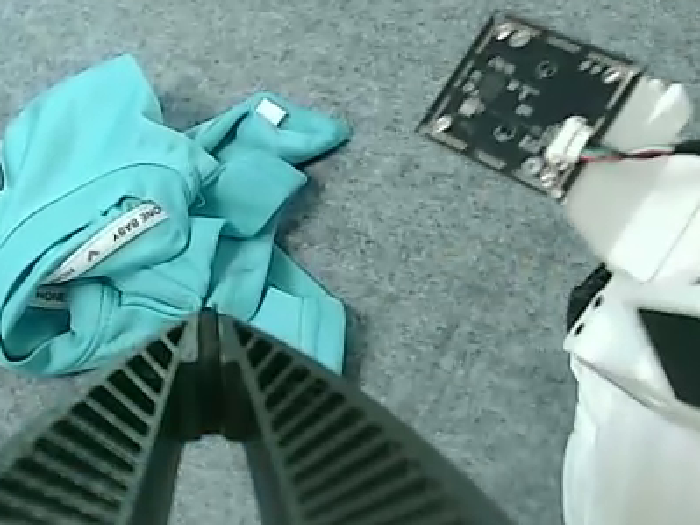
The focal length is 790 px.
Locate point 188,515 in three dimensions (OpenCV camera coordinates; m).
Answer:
(-0.062, 0.096, 0.307)

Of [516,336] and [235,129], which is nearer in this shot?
[516,336]

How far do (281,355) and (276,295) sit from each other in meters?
0.208

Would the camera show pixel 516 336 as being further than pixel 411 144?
No

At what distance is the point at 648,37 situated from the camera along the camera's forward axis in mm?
396

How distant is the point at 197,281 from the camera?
1.040ft

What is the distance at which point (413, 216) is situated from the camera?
0.360 metres

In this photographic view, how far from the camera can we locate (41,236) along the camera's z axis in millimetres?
316

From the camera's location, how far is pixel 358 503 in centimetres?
9.0

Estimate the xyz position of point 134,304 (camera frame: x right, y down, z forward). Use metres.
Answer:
(-0.090, 0.018, 0.324)

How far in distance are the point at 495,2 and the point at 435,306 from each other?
0.582 ft

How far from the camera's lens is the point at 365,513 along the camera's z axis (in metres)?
0.088

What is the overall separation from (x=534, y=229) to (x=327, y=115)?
0.115 metres

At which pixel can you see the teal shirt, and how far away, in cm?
(60,234), 31.6 cm

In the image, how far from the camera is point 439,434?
313 mm

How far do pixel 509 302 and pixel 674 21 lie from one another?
0.570ft

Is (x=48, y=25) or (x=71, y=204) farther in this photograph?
(x=48, y=25)

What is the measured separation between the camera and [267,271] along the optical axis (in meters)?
0.335
